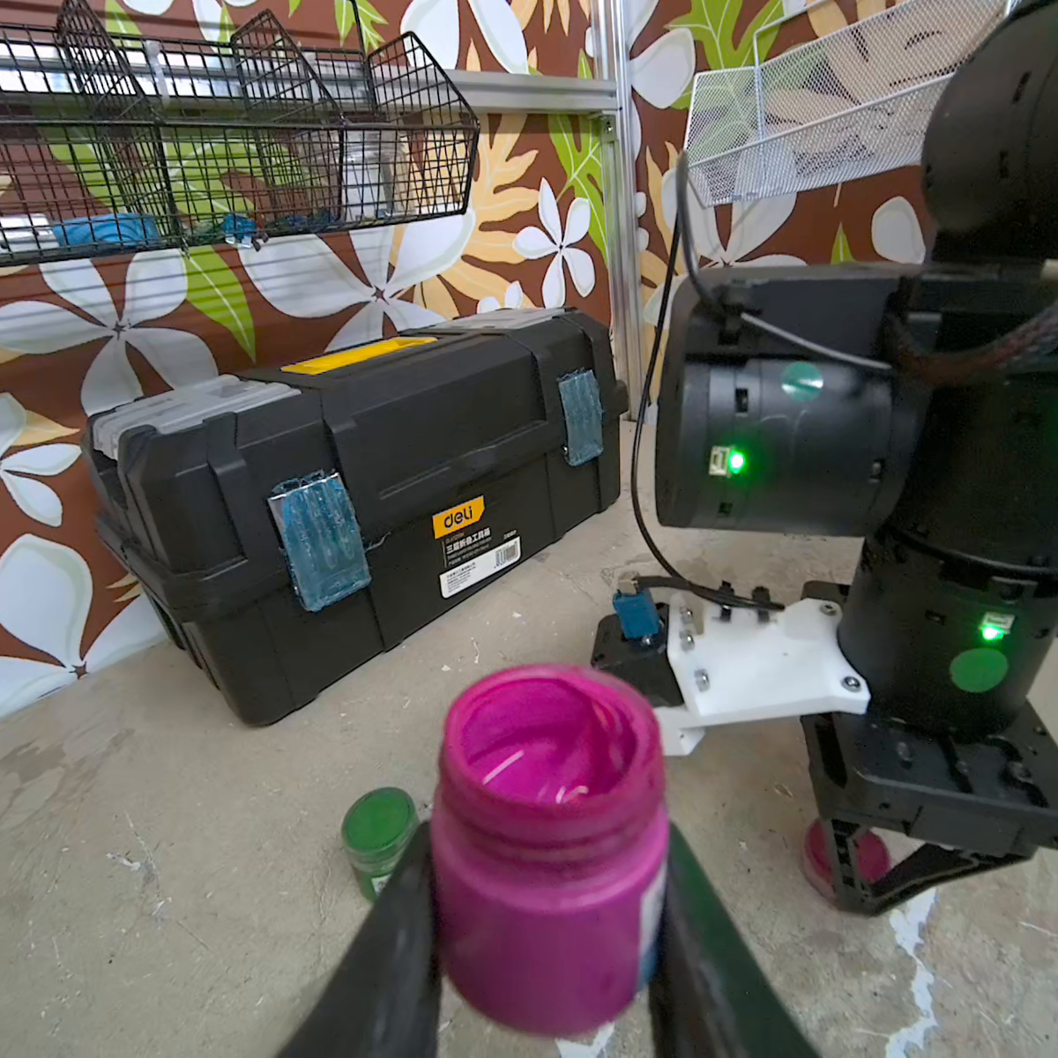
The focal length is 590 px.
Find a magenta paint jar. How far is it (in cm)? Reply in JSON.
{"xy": [549, 828], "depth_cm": 6.5}
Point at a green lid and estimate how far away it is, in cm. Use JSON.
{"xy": [378, 824], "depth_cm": 27.0}
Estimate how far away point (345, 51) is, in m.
0.52
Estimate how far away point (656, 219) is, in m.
0.79
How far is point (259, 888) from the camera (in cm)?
28.9
